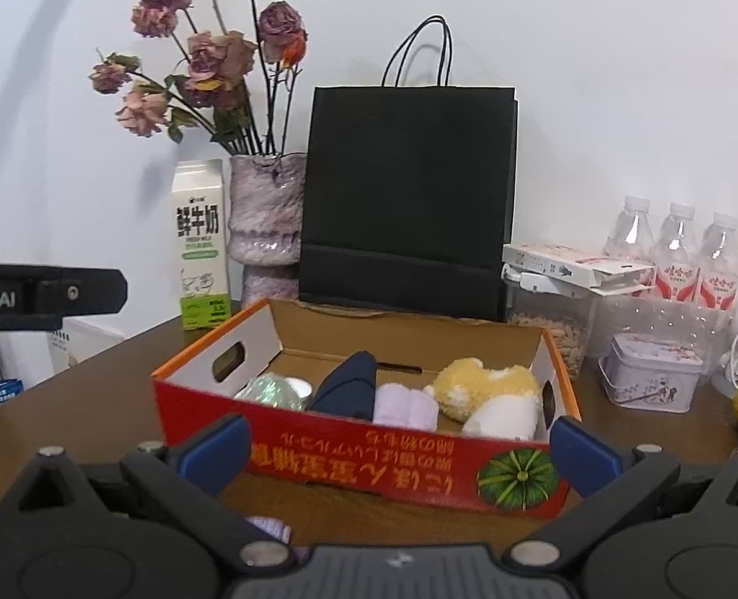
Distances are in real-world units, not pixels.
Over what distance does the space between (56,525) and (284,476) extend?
293 mm

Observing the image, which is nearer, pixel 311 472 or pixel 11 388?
pixel 311 472

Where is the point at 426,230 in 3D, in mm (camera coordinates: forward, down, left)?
(510, -77, -64)

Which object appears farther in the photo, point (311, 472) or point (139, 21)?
point (139, 21)

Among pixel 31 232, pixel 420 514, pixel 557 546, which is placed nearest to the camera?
pixel 557 546

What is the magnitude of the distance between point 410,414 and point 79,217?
980mm

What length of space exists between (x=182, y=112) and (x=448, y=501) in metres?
0.555

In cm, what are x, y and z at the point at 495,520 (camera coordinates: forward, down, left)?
(29.2, 15.7, -8.8)

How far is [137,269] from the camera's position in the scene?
88.5 cm

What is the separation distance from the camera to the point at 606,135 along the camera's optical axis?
49.9 centimetres

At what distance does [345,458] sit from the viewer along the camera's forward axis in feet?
1.011

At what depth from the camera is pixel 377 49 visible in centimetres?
58.2

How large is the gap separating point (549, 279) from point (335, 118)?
12.19 inches

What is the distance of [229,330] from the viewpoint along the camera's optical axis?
45.1 cm

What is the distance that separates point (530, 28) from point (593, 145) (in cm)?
17.5

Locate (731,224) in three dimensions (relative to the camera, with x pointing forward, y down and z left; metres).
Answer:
(0.431, -0.096, -0.441)

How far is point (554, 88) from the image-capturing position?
509 millimetres

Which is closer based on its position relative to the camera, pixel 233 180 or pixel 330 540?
pixel 330 540

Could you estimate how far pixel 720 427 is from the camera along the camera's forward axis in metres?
0.381

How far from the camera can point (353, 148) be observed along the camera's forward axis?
523 mm

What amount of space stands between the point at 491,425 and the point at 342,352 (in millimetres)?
239

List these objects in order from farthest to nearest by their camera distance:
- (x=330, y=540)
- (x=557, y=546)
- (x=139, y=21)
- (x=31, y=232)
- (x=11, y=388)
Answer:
(x=11, y=388) → (x=31, y=232) → (x=139, y=21) → (x=330, y=540) → (x=557, y=546)

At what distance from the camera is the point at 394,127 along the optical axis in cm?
49.8
